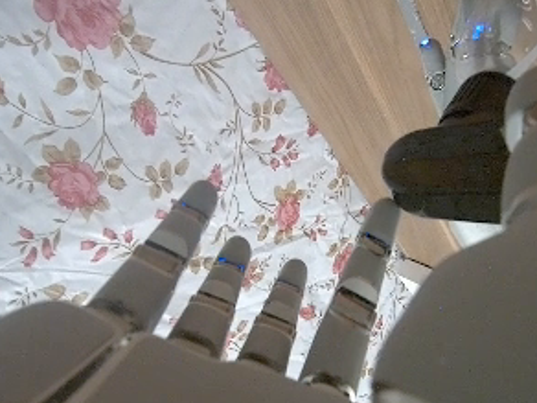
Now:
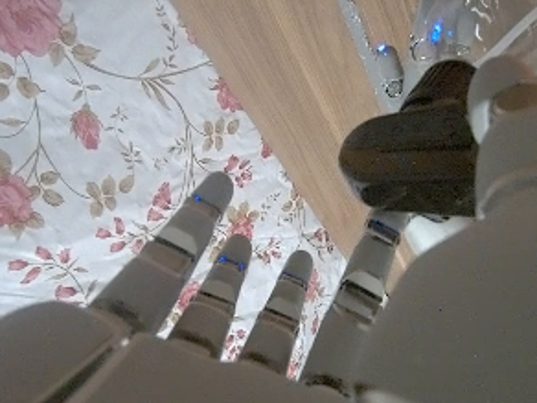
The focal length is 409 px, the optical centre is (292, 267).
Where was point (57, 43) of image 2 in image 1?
[118, 35]
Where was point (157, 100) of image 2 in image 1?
[208, 84]
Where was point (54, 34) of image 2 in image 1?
[114, 26]
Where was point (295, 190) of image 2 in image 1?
[340, 168]
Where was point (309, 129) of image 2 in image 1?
[355, 105]
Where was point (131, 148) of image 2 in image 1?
[185, 132]
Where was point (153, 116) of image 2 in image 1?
[204, 100]
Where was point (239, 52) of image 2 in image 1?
[287, 32]
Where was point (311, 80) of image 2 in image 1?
[359, 56]
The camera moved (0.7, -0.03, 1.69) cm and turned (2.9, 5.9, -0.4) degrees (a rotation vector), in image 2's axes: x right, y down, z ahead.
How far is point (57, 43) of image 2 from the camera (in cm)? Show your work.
Same point in image 1: (118, 35)
Lens distortion: small, but non-square pixels can throw off triangulation
Depth ≈ 44.5 cm
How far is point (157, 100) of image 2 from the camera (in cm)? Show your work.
Same point in image 1: (208, 84)
Lens distortion: small, but non-square pixels can throw off triangulation
Depth ≈ 53.8 cm
